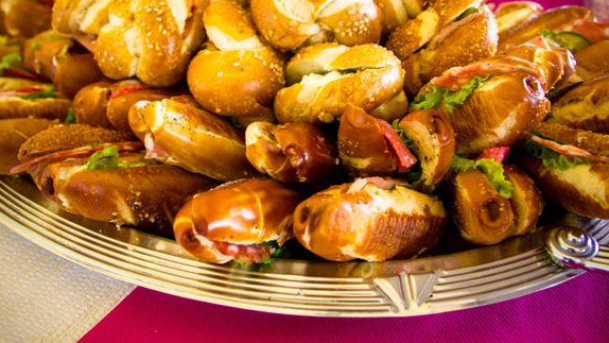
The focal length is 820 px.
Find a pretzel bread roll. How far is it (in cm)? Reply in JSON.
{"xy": [123, 191], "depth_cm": 51.3}
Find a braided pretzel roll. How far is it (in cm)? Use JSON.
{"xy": [369, 221], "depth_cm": 45.8}
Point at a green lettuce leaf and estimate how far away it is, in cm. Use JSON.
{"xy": [487, 171], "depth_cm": 48.5}
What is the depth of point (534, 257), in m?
0.475
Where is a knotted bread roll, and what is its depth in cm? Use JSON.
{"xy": [316, 1], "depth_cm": 53.2}
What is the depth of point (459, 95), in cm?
49.4
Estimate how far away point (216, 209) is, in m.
0.464
